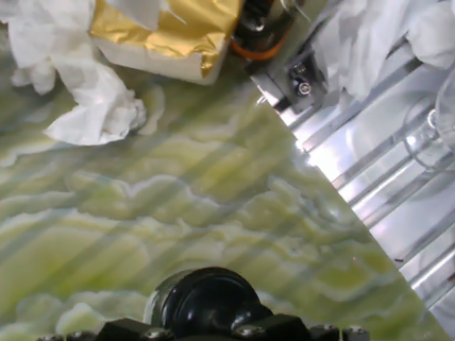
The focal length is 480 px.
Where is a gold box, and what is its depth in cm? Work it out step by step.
Pixel: (161, 31)
Opposite edges: (96, 42), (229, 42)
Size in pixels = 229 - 96 = 133 px
Physical size ≈ 9.8 cm
Distance from the camera = focal length · physical size / size in pixels = 480 · 9.8 / 133 = 35.4 cm
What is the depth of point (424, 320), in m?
0.385
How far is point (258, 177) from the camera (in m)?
0.384
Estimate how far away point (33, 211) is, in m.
0.370
